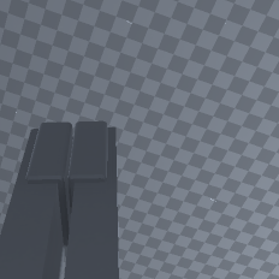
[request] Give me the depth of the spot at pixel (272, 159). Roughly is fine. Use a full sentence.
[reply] The distance between the lens and the spot at pixel (272, 159) is 48 cm.
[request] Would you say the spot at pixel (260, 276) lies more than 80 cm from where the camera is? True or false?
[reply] false
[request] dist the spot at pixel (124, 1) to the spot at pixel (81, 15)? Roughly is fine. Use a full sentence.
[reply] Going straight from the spot at pixel (124, 1) to the spot at pixel (81, 15) covers 4 cm.
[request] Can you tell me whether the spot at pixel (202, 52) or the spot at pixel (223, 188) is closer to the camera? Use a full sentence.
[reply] When the spot at pixel (202, 52) and the spot at pixel (223, 188) are compared by distance to the camera, the closer is the spot at pixel (202, 52).
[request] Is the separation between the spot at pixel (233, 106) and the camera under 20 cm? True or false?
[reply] false
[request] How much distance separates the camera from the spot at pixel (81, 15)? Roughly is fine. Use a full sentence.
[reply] Seen from the camera, the spot at pixel (81, 15) lies at a depth of 40 cm.
